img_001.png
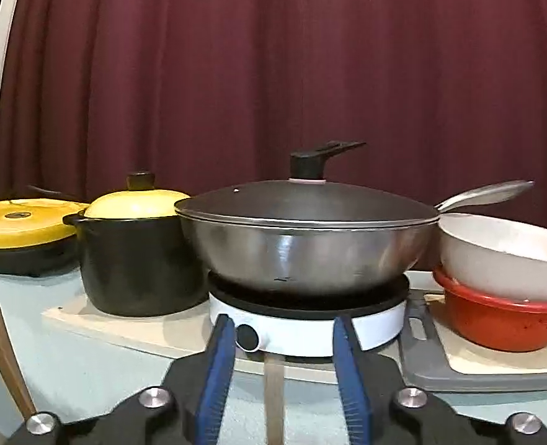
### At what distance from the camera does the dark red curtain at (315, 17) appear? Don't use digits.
Seventy-four centimetres

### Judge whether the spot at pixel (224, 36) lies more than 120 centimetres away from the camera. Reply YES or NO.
NO

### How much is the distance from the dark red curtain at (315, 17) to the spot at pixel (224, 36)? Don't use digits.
Twenty-two centimetres

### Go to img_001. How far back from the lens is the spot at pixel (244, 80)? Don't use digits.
Eighty-five centimetres

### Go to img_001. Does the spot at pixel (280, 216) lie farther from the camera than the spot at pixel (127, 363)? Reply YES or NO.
NO

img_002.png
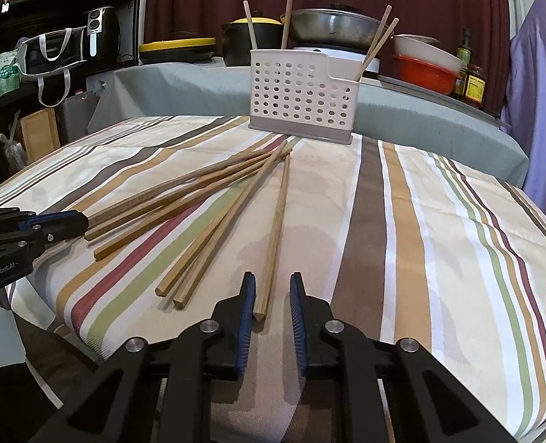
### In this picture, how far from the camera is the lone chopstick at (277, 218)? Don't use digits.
Eighteen centimetres

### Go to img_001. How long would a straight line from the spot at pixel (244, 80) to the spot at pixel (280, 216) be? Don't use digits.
Sixty centimetres

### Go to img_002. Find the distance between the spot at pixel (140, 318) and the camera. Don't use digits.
Eleven centimetres

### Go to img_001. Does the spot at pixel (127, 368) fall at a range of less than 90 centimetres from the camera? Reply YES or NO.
YES

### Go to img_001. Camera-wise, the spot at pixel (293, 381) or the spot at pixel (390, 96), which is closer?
The spot at pixel (293, 381)

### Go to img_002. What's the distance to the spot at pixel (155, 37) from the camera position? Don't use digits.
Ninety centimetres

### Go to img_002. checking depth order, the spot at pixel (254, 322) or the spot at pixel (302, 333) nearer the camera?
The spot at pixel (302, 333)

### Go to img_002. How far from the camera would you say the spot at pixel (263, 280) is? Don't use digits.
Thirteen centimetres

